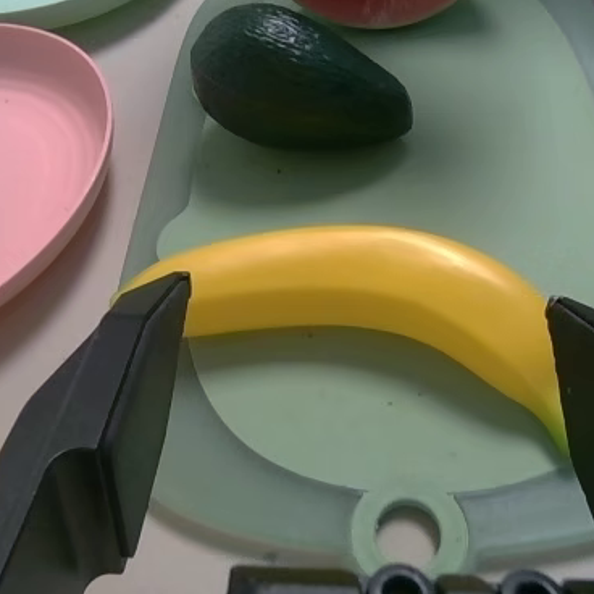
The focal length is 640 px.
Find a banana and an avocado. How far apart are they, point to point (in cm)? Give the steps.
Banana: pixel (420, 286), depth ≈ 19.2 cm
Avocado: pixel (276, 76), depth ≈ 24.0 cm
Difference across the image ≈ 9.1 cm
Depth difference = 24.0 - 19.2 = 4.8 cm
Total distance = √(difference across the image² + depth difference²) = √(9.1² + 4.8²) = 10.3 cm
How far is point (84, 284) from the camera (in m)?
0.25
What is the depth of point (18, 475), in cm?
7.3
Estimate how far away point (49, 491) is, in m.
0.07
